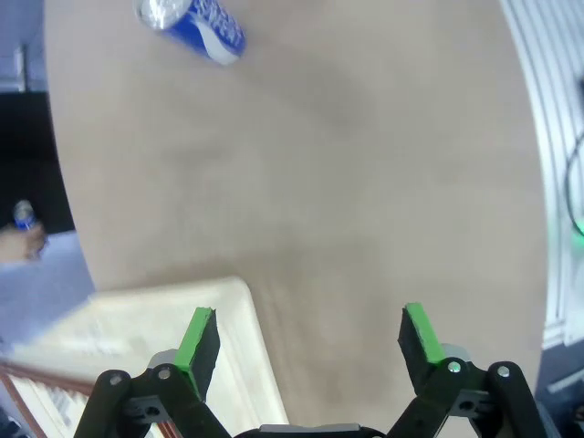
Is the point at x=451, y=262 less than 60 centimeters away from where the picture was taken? yep
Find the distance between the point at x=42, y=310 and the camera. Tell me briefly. 166.4 centimeters or so.
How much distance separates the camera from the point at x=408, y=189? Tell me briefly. Maybe 31.8 centimeters.
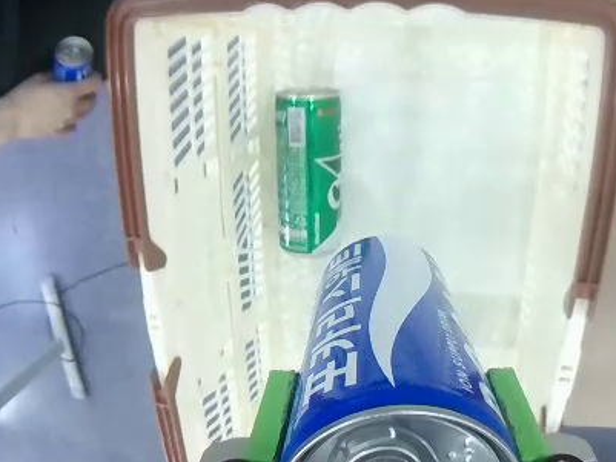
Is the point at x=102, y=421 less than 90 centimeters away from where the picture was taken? nope
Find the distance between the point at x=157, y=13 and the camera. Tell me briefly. 25.6 centimeters or so.
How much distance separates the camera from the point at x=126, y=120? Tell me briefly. Maybe 28.1 centimeters.
